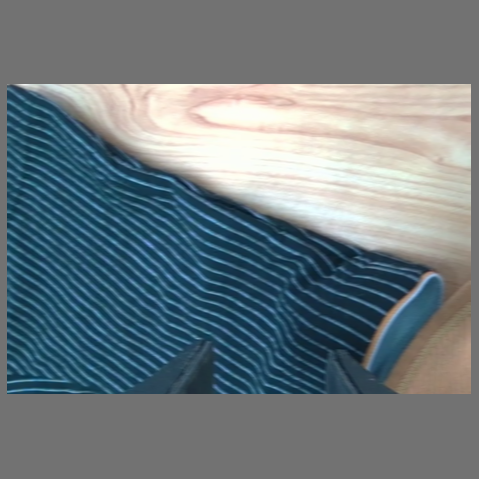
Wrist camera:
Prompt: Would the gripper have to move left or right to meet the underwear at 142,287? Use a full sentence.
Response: The side of the gripper that the underwear at 142,287 is on is the left.

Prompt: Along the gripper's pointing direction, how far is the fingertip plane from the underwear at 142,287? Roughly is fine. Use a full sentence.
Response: In the pointing direction, the distance still to close between the jaws and the underwear at 142,287 is 6 centimeters.

